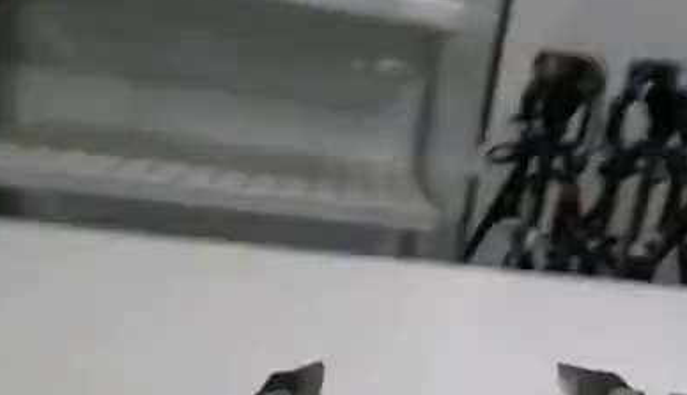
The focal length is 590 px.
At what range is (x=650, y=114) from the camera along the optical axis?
1252 mm

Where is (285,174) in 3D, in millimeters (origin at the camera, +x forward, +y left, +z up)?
(1207, 112, 45)

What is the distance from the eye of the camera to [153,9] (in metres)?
1.32

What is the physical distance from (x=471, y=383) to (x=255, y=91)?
108.0 cm

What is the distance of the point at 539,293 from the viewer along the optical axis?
58.1cm

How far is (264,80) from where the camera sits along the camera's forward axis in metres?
1.37

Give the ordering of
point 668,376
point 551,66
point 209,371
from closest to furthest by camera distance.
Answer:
point 209,371
point 668,376
point 551,66

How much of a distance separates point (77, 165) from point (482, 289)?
77.8 cm

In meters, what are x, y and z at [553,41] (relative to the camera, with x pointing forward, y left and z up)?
(1.590, -0.583, 0.432)

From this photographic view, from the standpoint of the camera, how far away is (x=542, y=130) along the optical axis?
1.22m

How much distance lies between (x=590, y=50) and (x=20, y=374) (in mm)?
1618

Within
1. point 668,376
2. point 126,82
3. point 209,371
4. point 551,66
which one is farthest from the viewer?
point 126,82

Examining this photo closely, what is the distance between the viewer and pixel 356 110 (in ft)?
4.56

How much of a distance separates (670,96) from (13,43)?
140.2 cm

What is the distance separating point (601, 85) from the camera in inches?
41.55

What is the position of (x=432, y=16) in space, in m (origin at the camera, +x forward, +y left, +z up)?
(1.013, -0.156, 0.310)

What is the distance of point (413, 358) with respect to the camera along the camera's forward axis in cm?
42.2

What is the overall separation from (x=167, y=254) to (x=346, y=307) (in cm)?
18.3

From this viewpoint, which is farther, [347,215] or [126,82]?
[126,82]

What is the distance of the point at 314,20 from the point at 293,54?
88 millimetres

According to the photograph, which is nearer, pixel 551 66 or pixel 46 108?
pixel 551 66

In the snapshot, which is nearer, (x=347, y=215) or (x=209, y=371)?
(x=209, y=371)

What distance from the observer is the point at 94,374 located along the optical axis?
0.36 m
